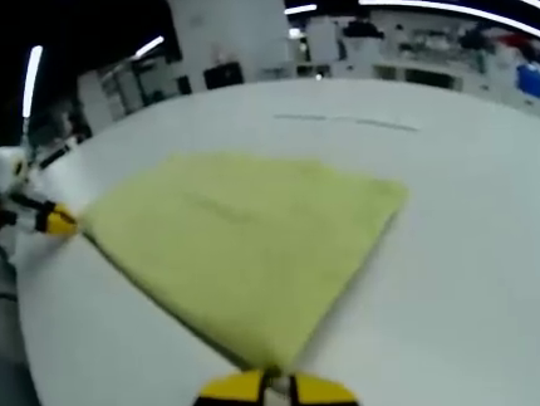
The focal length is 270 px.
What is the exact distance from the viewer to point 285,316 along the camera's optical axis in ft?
0.433

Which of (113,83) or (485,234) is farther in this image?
(113,83)

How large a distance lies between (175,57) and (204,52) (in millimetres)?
528

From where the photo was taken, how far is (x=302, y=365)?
0.115 meters

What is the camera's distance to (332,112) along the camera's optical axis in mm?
519

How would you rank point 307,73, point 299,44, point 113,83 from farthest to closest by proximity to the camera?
point 113,83, point 307,73, point 299,44

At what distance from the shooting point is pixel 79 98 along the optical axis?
418.8cm

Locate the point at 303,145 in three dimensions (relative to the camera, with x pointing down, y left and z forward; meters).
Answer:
(-0.085, -0.048, 0.379)

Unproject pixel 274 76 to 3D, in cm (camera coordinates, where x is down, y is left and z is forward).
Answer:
(-149.7, -4.8, 284.1)

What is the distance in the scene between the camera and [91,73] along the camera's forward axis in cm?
419.6

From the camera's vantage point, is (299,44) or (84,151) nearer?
(84,151)

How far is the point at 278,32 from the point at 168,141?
3040mm

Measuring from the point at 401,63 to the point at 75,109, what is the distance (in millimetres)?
5655

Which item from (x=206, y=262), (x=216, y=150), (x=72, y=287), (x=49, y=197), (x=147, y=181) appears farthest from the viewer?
(x=49, y=197)

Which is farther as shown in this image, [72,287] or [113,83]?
[113,83]

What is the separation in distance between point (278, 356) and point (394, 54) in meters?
5.377

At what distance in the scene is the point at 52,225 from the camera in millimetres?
283

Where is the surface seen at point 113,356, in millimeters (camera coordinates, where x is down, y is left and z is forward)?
(100, 110, 136)

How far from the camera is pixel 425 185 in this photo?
244mm

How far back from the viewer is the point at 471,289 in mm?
132

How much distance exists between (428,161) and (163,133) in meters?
0.637

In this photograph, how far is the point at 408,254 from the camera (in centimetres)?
17.0

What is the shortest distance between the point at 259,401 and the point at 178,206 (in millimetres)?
222
